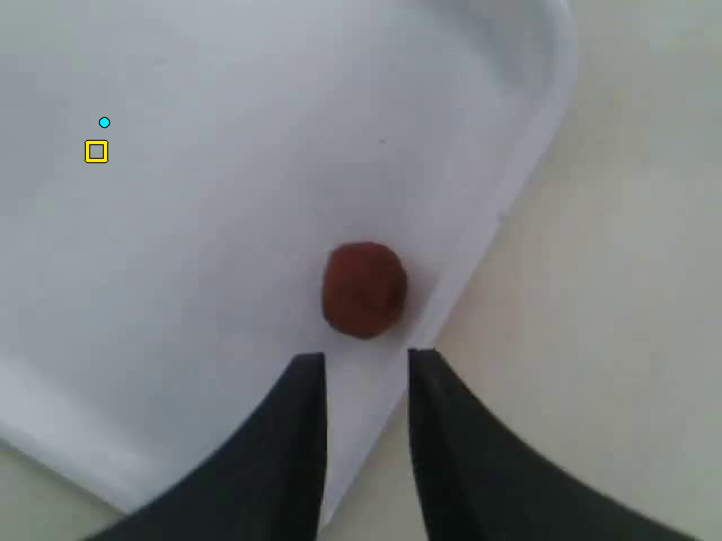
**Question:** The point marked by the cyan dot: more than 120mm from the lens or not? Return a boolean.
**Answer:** true

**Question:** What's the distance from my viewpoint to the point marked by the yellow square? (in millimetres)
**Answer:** 167mm

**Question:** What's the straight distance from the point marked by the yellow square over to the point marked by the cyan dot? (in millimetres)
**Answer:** 9mm

